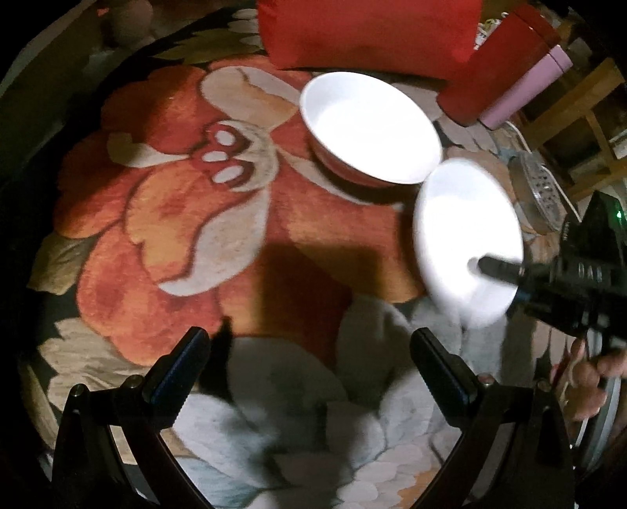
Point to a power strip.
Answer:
[536,193]

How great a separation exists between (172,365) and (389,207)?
0.592 ft

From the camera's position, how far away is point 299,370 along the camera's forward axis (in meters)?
0.145

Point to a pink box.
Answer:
(520, 85)

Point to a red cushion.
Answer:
(369, 32)

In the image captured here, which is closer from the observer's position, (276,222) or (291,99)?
(276,222)

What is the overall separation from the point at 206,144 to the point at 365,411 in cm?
23.7

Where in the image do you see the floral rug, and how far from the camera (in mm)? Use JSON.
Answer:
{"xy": [177, 219], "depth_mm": 146}

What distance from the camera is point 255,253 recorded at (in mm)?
155

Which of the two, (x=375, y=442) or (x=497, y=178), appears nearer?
(x=375, y=442)

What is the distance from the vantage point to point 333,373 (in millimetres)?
149

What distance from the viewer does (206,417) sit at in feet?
0.405

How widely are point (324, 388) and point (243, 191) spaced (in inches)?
5.79

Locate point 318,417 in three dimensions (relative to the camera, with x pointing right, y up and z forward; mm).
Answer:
(3, -107, 140)

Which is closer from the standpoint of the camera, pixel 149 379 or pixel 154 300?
pixel 149 379

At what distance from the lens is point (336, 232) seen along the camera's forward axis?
0.559ft

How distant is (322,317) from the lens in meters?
0.156

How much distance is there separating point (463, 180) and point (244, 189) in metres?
0.172

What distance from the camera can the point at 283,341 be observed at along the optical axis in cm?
14.7

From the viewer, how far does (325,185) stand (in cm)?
17.7

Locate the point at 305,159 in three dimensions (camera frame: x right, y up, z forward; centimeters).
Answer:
(-0.6, 7.9, 17.8)
